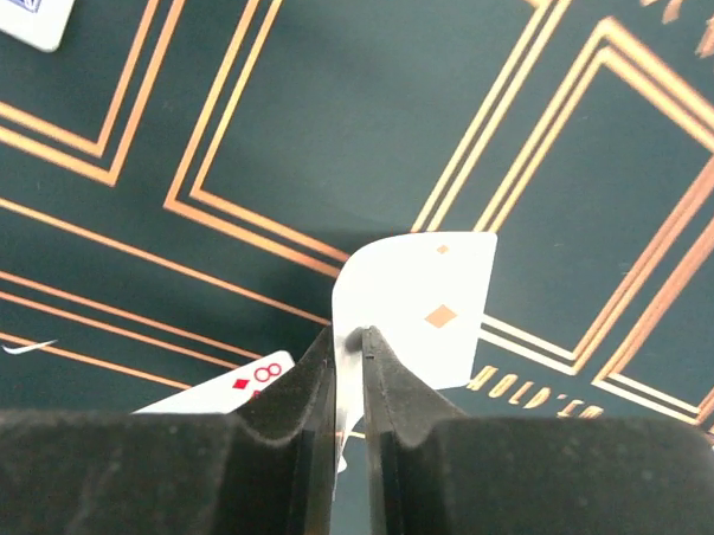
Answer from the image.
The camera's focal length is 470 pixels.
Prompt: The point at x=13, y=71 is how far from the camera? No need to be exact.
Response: 0.11 m.

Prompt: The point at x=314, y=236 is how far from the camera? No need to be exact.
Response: 0.14 m.

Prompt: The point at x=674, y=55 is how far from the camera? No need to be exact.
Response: 0.15 m.

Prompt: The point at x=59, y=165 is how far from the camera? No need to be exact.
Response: 0.12 m.

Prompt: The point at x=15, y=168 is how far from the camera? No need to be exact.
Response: 0.12 m.

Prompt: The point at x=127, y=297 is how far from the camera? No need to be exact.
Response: 0.14 m.

